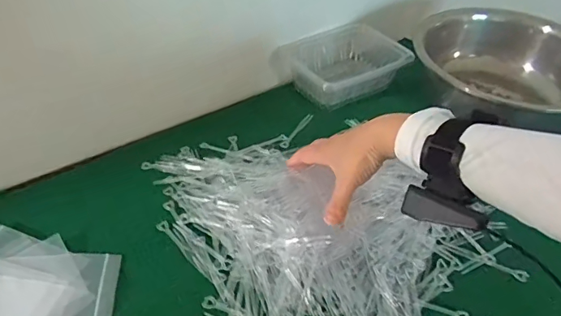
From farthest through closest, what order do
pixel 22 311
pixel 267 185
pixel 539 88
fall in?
pixel 539 88, pixel 267 185, pixel 22 311

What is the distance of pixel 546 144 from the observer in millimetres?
349

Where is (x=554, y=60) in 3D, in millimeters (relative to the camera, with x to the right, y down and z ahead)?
(400, -143, 675)

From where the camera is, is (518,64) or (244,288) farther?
(518,64)

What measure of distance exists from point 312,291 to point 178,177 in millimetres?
216

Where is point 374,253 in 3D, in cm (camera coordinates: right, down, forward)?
(9.5, 9.7, 46.6)

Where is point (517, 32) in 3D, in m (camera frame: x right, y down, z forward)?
(0.356, -0.189, 0.693)

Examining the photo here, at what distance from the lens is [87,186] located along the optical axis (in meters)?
0.538

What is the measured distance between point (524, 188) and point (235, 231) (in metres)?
0.270

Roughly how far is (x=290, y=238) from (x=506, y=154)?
214 millimetres

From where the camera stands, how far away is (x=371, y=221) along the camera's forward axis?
1.622 ft

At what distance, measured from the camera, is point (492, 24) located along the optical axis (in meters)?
0.713

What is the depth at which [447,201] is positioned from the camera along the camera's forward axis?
16.13 inches

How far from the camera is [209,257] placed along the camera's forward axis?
467 mm

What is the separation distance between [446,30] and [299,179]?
0.354 metres

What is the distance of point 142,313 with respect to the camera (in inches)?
16.52

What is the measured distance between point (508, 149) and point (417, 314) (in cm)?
17.6

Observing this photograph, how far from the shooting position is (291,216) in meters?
0.485

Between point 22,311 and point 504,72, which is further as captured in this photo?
point 504,72

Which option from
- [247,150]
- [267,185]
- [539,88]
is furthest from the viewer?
[539,88]

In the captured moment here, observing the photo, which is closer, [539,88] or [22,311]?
[22,311]

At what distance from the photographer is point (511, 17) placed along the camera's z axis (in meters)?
0.690

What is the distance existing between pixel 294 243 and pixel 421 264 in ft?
0.435
